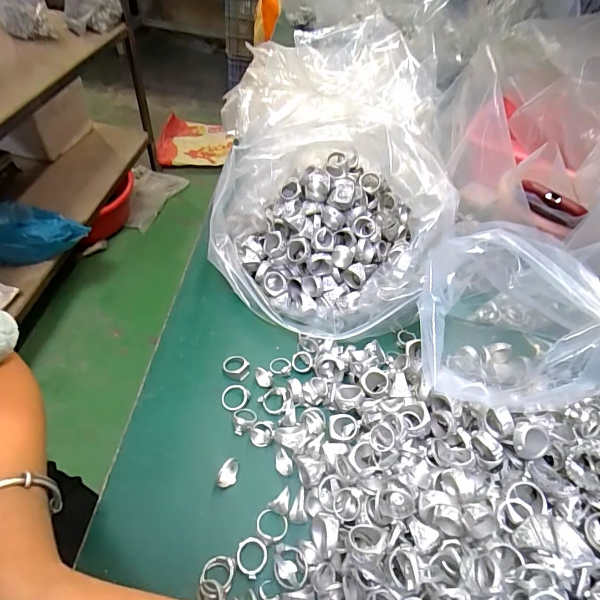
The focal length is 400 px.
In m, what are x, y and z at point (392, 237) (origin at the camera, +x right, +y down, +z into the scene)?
(0.109, -0.075, 0.474)

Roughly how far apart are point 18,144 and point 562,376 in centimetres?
174.5

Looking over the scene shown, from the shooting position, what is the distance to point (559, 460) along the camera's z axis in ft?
0.96

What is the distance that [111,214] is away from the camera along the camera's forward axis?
1441 millimetres

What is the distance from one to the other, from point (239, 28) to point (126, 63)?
0.63m

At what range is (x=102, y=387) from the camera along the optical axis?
110.9 centimetres

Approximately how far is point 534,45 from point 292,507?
2.527 ft

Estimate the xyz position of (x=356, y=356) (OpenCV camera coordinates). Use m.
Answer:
(0.054, 0.054, 0.384)

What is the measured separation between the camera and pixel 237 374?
381 millimetres

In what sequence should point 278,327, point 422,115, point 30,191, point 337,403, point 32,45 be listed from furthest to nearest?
point 30,191, point 32,45, point 422,115, point 278,327, point 337,403

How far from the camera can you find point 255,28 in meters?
1.34

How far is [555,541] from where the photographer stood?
0.24m

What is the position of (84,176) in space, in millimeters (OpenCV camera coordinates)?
(-727, -415, 1347)

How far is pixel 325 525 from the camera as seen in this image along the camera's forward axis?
0.960 ft

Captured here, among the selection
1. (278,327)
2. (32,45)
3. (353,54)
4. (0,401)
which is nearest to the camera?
(0,401)

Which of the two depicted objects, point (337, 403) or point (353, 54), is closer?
point (337, 403)

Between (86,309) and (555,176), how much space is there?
50.44 inches

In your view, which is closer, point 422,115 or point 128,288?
point 422,115

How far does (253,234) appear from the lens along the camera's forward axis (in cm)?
45.4

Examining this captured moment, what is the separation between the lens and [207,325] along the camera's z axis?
1.385 ft

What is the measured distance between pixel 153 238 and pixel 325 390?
4.316 feet

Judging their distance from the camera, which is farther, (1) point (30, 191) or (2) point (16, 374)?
(1) point (30, 191)

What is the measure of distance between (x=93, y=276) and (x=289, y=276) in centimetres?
113.1
